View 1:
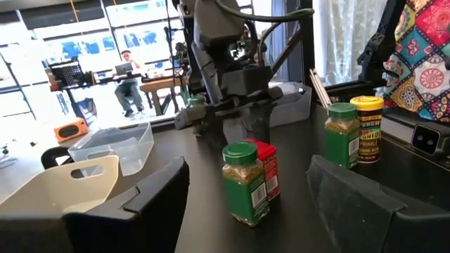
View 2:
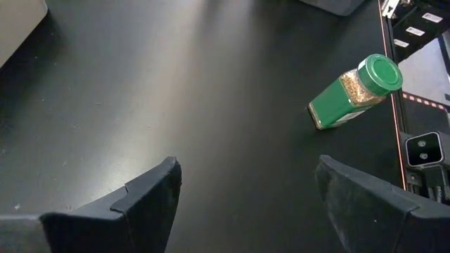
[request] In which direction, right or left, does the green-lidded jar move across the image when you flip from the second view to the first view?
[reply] Left.
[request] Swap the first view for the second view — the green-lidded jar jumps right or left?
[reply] Right.
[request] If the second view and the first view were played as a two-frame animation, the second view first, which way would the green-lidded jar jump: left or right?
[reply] Left.
